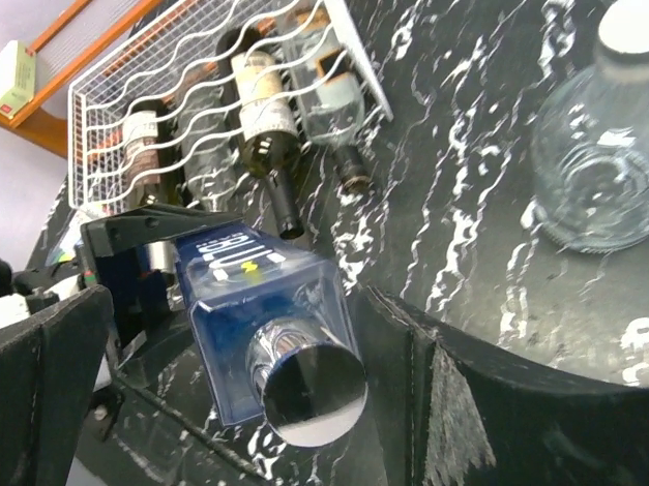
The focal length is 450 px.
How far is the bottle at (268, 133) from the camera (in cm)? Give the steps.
Physical size ≈ 7.3 cm
Edge pixels: (236, 144), (295, 125)
Size in the image = √((295 - 236)² + (144 - 125)²) = 62 px
Distance from the camera = focal length · physical size / size in the image = 450 · 7.3 / 62 = 53.0 cm
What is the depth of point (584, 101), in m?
0.258
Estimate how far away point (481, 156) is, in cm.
45.0
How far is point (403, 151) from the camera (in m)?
0.497
